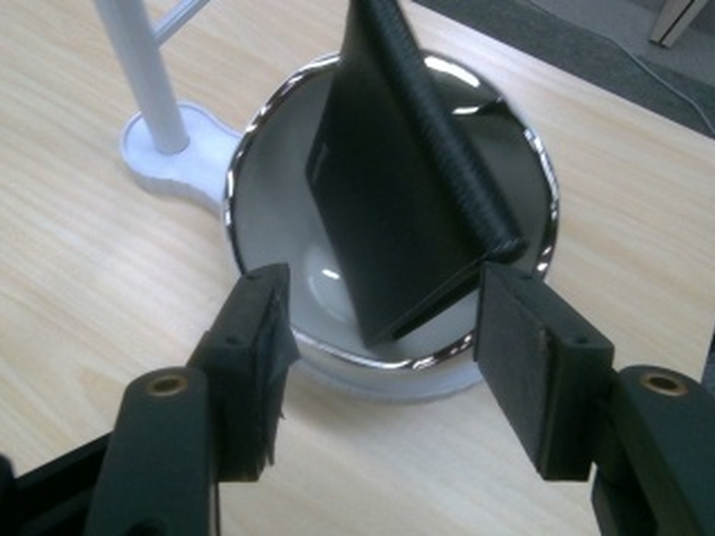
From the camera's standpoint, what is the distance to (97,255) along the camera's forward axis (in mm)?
259

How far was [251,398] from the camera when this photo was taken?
72 millimetres

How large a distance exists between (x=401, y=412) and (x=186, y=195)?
16.9cm

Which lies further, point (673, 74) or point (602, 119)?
point (673, 74)

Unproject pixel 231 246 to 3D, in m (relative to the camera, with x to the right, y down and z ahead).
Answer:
(-0.047, -0.008, 0.180)

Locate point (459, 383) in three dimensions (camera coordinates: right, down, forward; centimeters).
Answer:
(4.8, 5.5, 23.3)

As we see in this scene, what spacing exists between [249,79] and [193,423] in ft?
1.014

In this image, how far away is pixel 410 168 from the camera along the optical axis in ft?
0.497

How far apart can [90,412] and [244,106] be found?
20.4cm

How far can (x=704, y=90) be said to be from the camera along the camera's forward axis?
1.306 metres

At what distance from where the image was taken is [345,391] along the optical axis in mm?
234

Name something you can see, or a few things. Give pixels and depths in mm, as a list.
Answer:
- chrome-rimmed white bowl (392, 369): 180 mm

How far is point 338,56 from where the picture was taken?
18.8cm

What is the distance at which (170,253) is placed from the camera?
0.866 ft

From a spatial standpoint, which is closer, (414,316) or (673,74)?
(414,316)

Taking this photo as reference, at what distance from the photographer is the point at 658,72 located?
1319mm

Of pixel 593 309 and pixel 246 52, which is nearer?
pixel 593 309

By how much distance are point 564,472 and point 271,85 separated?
1.004ft
